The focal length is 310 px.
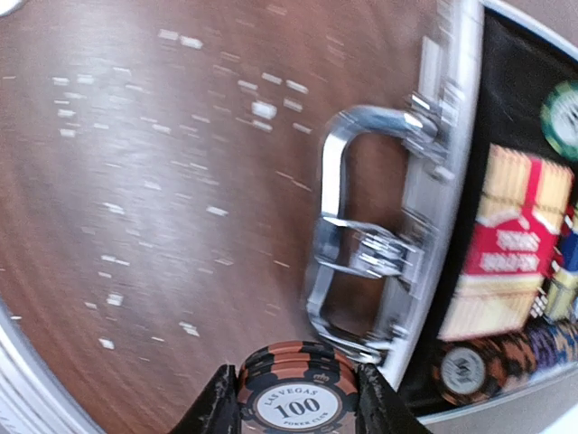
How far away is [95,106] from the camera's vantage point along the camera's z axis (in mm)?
102

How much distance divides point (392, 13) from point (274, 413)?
0.15 m

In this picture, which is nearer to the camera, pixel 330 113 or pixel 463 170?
pixel 463 170

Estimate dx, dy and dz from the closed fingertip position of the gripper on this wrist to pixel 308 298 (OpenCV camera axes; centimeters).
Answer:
(0.5, -1.8, 3.7)

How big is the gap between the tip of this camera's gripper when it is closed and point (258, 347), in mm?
57

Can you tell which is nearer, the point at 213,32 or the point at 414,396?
the point at 213,32

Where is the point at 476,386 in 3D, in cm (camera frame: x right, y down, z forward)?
(9.7, 9.1, 12.5)

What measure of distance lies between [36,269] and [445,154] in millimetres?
193

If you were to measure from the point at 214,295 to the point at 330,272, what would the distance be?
53 millimetres

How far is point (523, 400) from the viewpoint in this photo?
0.21 metres

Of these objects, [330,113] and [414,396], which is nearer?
[330,113]

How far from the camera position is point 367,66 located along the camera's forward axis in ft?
0.36

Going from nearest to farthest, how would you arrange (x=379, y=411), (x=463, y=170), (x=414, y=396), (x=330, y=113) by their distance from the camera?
1. (x=379, y=411)
2. (x=463, y=170)
3. (x=330, y=113)
4. (x=414, y=396)

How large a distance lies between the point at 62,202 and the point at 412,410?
0.676 ft

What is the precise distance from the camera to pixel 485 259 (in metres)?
0.11

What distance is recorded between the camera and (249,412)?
73 millimetres

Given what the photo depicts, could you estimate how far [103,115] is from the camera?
0.10 meters

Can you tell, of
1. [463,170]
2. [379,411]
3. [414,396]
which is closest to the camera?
[379,411]

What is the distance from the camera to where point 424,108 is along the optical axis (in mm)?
91

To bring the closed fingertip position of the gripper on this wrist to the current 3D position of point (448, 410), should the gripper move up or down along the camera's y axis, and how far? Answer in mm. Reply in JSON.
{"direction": "down", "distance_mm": 59}

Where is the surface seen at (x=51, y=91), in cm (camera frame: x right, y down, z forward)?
(-10.5, -5.4, 9.7)

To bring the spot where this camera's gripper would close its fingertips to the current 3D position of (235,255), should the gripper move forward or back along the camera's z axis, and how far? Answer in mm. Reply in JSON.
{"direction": "forward", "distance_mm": 36}

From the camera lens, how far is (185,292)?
13.1 cm

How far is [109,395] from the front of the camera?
148mm

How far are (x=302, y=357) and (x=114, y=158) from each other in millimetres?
103

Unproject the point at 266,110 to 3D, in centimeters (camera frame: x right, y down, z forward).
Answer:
(-1.0, -3.9, 11.2)

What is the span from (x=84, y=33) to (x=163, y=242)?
9.8cm
